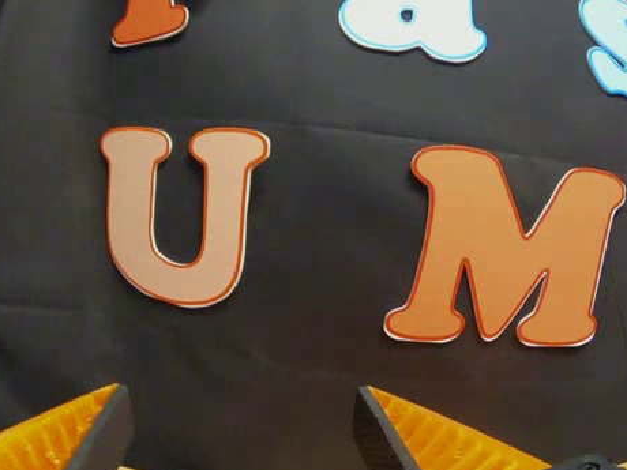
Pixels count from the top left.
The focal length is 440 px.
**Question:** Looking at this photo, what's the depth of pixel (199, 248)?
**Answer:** Estimated at 66.6 centimeters.

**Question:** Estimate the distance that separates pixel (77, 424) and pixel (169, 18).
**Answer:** 75.4 centimeters

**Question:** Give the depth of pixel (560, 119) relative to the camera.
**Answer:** 58.3 centimeters from the camera.

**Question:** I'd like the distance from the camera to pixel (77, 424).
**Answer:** Pixel (77, 424) sits about 11.0 centimeters away.

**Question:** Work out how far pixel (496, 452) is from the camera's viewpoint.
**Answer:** Roughly 10.0 centimeters.

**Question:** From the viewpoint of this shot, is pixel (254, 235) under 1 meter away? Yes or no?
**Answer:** Yes.

